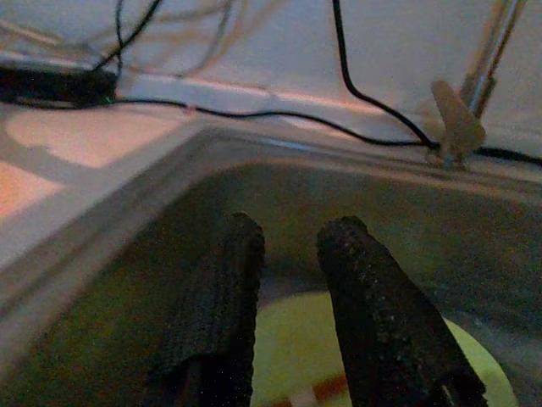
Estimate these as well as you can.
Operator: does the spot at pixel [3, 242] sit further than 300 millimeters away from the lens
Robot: nope
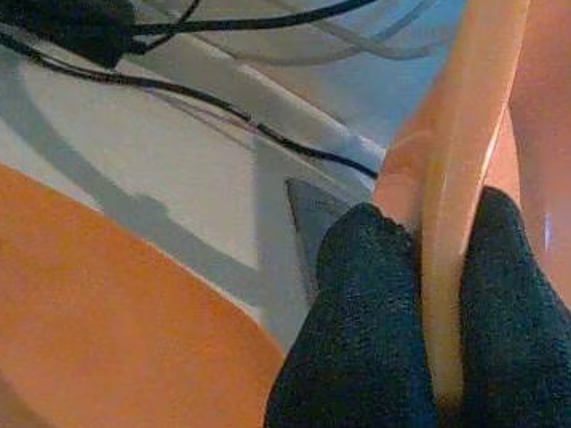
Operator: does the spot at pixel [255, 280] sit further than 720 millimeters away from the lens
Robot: nope
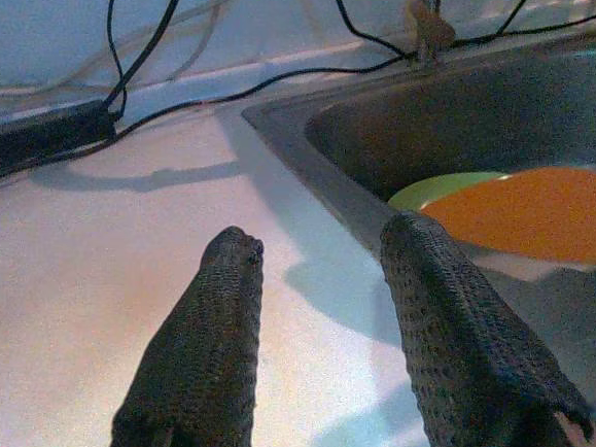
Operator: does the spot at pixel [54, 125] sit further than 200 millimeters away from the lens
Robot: yep
